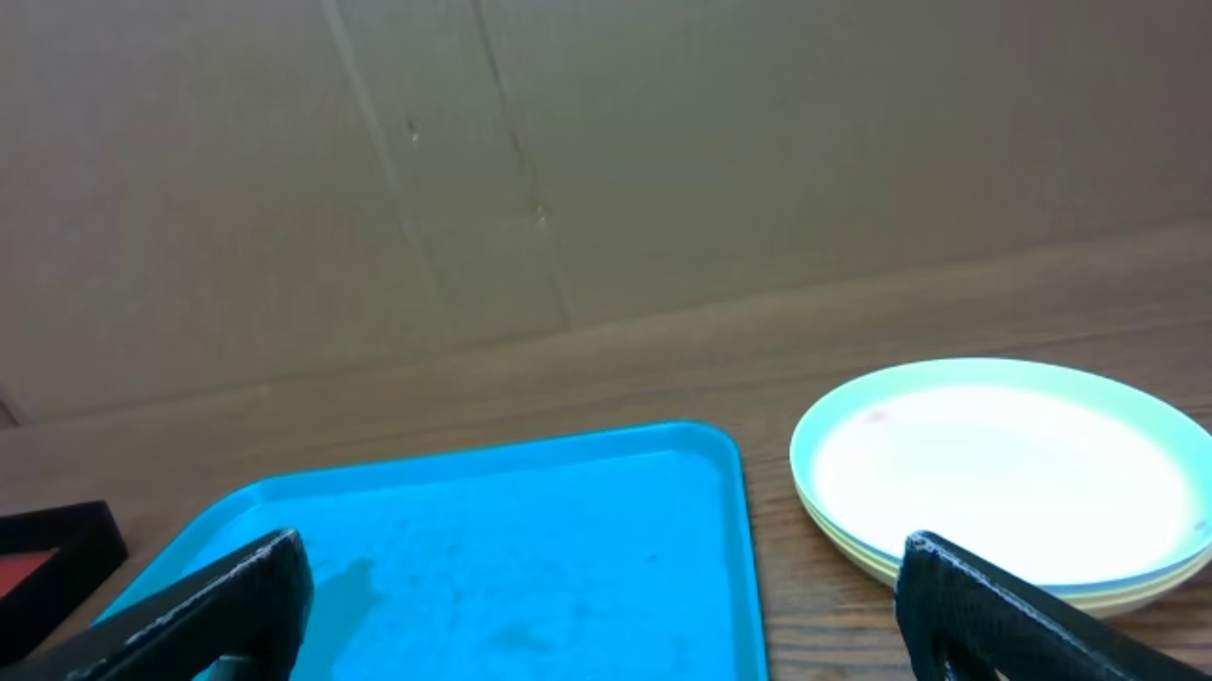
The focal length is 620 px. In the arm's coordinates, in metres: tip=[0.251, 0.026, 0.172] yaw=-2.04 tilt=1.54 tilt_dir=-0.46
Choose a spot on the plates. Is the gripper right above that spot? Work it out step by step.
Plates: at (1002, 464)
Where the gripper would land: below the picture
Error right in the picture ≈ 0.174 m
Error up in the picture ≈ 0.195 m
Picture right, in the arm's axes = (cos(yaw), sin(yaw)) = (cos(-2.04), sin(-2.04)) = (-0.452, -0.892)
Picture up, in the arm's axes = (-sin(yaw), cos(yaw)) = (0.892, -0.452)
Move = error right × picture right + error up × picture up = 0.174 × (-0.452, -0.892) + 0.195 × (0.892, -0.452) = (0.095, -0.243) m
New position = tip + move = (0.251, 0.026) + (0.095, -0.243) = (0.346, -0.217) m
Distance to move = √(0.095² + (-0.243)²) = 0.261 m
Lined up (within 0.02 m)? 0.261 ≥ 0.02, so no
